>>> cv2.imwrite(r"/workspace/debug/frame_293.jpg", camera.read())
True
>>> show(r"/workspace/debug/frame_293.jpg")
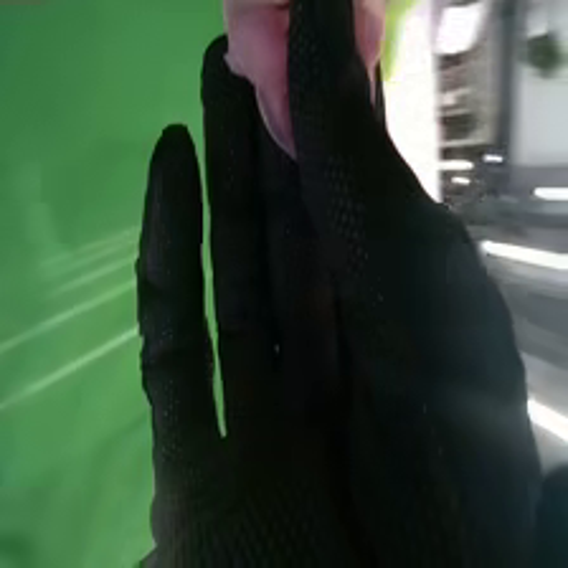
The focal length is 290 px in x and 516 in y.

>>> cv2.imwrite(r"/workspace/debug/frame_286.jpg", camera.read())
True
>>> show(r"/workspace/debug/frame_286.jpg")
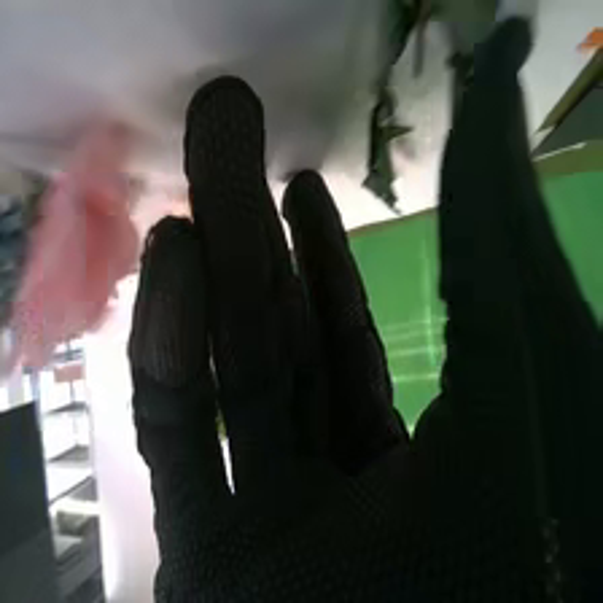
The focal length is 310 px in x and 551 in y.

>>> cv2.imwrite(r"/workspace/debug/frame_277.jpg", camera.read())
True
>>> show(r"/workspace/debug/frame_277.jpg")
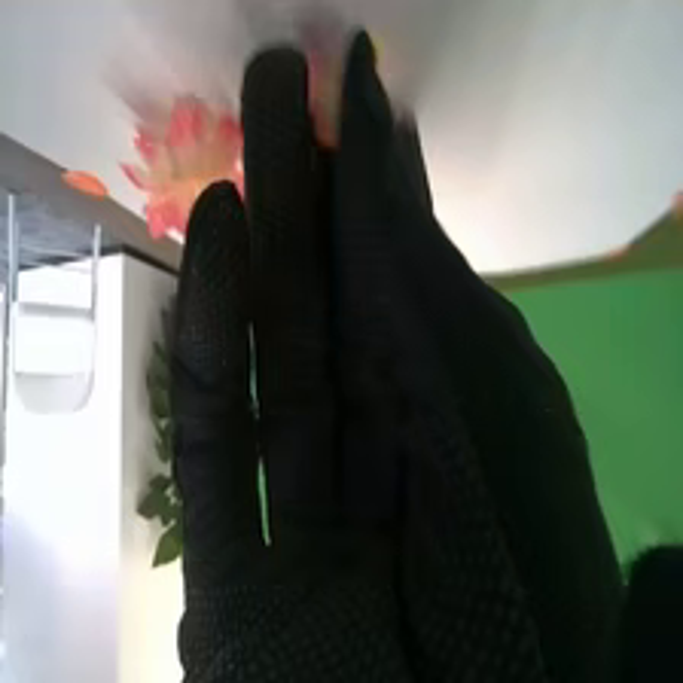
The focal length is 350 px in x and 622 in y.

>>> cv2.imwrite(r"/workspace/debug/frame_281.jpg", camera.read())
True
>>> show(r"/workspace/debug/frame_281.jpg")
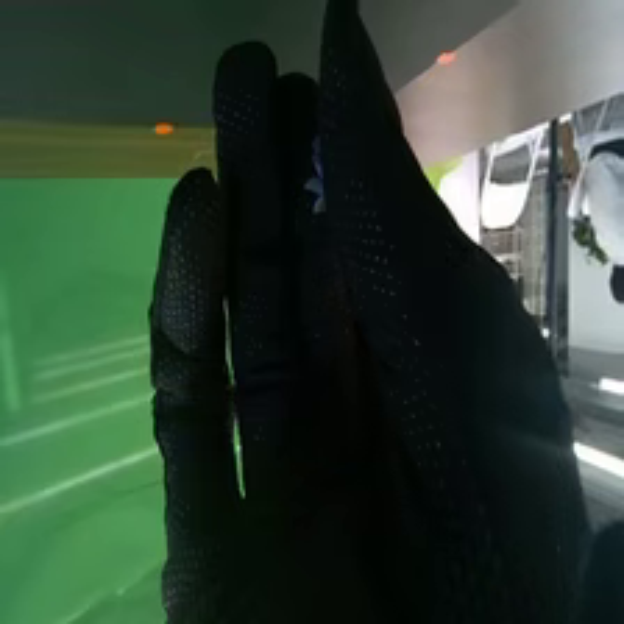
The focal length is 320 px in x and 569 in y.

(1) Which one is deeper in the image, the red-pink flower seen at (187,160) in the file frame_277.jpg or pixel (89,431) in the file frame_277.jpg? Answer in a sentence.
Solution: Checking pixel (89,431) in the file frame_277.jpg against the red-pink flower seen at (187,160) in the file frame_277.jpg, the farther from the camera turns out to be pixel (89,431) in the file frame_277.jpg.
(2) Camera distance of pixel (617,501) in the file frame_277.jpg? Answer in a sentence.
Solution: The depth at pixel (617,501) in the file frame_277.jpg is 13.4 inches.
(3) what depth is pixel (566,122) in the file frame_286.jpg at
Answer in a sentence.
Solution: In camera coordinates, pixel (566,122) in the file frame_286.jpg has a depth of 6.2 inches.
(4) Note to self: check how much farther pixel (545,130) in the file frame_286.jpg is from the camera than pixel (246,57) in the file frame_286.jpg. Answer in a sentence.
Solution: The depth gap between pixel (246,57) in the file frame_286.jpg and the farther pixel (545,130) in the file frame_286.jpg is 3.2 inches.
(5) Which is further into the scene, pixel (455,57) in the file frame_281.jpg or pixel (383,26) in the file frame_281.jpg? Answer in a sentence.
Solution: Seen from the camera, of pixel (455,57) in the file frame_281.jpg and pixel (383,26) in the file frame_281.jpg the further one is pixel (455,57) in the file frame_281.jpg.
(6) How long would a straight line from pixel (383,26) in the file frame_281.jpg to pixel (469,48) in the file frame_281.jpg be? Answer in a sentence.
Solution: The distance from pixel (383,26) in the file frame_281.jpg to pixel (469,48) in the file frame_281.jpg is 2.5 inches.
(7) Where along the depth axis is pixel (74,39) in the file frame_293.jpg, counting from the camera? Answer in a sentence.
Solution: Along the camera's viewing axis, pixel (74,39) in the file frame_293.jpg is 12.9 inches out.
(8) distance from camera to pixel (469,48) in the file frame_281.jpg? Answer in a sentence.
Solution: The distance between the lens and pixel (469,48) in the file frame_281.jpg is 7.6 inches.
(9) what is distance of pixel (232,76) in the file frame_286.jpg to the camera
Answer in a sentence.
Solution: Measured from the camera, pixel (232,76) in the file frame_286.jpg is 3.2 inches away.
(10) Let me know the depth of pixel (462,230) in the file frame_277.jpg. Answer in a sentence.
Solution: Seen from the camera, pixel (462,230) in the file frame_277.jpg lies at a depth of 8.8 inches.
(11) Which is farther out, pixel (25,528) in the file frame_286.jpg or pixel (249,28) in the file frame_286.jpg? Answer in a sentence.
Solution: Of pixel (25,528) in the file frame_286.jpg and pixel (249,28) in the file frame_286.jpg, the one sitting further away is pixel (25,528) in the file frame_286.jpg.
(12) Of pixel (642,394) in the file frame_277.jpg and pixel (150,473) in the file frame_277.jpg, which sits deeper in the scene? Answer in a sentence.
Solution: In terms of distance to the camera, between pixel (642,394) in the file frame_277.jpg and pixel (150,473) in the file frame_277.jpg the larger belongs to pixel (150,473) in the file frame_277.jpg.
